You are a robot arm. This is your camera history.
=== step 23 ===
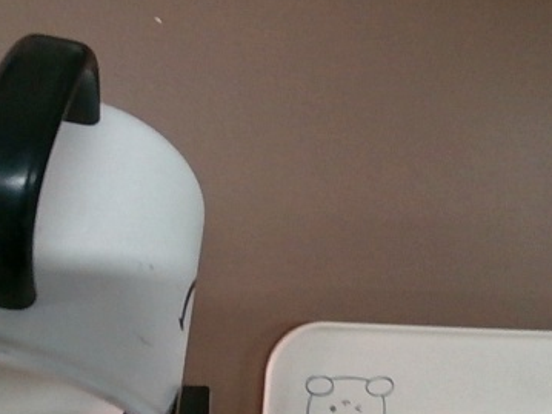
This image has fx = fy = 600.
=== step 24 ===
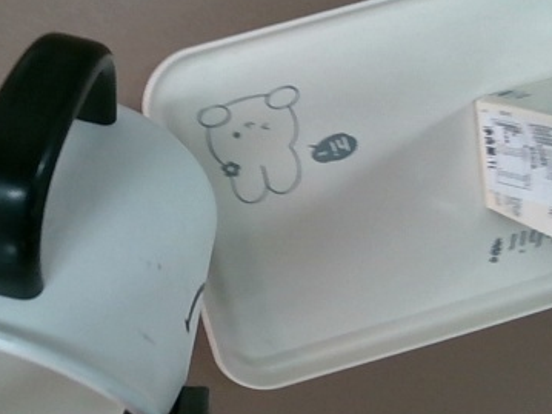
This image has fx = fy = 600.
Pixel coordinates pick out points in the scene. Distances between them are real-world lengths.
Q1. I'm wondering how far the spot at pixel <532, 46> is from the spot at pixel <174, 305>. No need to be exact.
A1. 307 millimetres.

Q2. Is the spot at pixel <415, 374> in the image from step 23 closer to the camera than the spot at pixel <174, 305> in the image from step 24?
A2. Nope.

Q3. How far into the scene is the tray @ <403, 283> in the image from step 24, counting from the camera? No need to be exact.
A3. 395 millimetres.

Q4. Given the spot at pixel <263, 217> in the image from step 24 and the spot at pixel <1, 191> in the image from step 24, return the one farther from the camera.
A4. The spot at pixel <263, 217> in the image from step 24.

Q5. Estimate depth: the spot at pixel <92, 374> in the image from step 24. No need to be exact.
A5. 118 millimetres.

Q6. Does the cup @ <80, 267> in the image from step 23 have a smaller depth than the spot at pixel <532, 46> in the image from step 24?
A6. Yep.

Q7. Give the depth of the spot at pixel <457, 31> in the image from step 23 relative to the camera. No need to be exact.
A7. 410 millimetres.

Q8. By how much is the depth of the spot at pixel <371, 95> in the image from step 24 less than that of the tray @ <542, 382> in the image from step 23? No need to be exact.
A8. 70 millimetres.

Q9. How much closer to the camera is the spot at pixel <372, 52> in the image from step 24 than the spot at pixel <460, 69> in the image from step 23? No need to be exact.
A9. 62 millimetres.

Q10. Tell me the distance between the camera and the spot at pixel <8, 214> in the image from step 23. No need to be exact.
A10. 101 millimetres.

